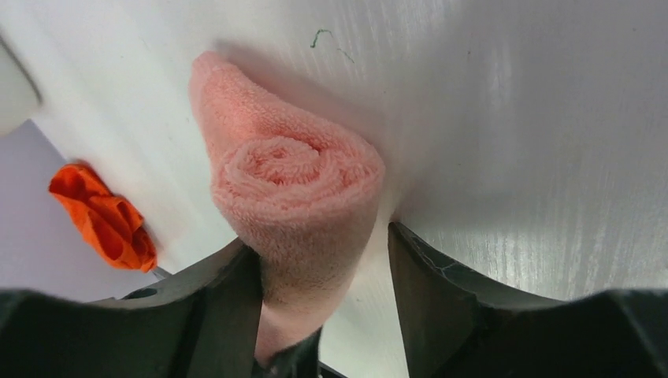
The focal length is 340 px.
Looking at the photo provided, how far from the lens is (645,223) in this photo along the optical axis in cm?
8.9

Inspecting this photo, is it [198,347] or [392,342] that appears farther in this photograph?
[392,342]

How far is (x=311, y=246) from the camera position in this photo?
4.53 inches

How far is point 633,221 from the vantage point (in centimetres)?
9.1

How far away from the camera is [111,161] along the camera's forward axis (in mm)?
378

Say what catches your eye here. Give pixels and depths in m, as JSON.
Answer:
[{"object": "roll", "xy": [295, 184], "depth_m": 0.114}]

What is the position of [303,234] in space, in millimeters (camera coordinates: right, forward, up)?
(-9, 111, -14)

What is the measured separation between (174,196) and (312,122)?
0.781ft

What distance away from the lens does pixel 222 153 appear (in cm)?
15.0

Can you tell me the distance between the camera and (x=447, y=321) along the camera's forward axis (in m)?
0.074

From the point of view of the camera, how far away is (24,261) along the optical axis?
57.3 cm

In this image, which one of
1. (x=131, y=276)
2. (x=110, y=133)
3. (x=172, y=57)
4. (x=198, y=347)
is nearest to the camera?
(x=198, y=347)

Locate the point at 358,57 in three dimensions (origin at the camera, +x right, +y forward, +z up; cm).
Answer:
(0.8, 11.1, 4.4)

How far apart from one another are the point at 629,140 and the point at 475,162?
3.8 centimetres

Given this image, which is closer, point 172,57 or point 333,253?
point 333,253

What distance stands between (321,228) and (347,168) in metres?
0.023

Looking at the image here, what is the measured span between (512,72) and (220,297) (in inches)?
3.65

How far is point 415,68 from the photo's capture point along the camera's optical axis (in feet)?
0.335
